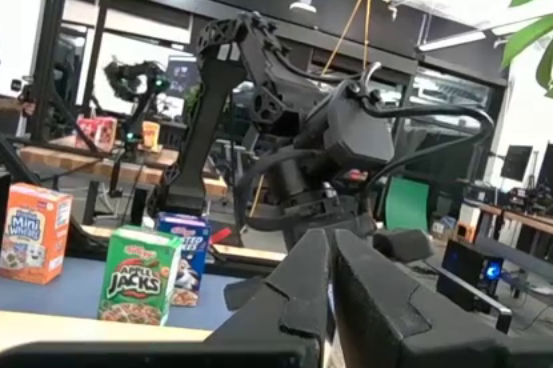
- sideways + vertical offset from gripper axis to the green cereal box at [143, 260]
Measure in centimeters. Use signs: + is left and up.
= [18.1, -19.7]
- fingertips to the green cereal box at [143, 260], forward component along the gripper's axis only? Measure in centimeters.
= 32.6
